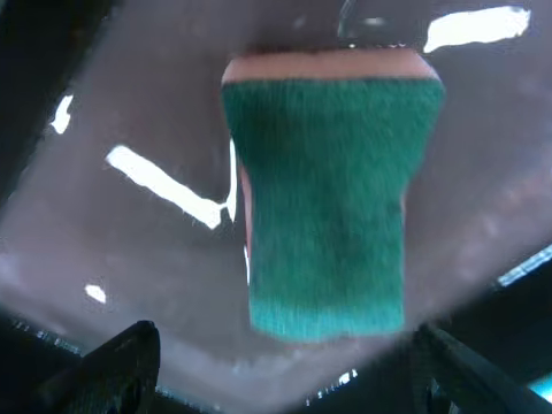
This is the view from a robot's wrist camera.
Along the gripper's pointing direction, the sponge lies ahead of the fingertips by 1.0 inches.
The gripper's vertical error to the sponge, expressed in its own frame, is 1.1 inches up.
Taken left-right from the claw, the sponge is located 0.6 inches to the right.
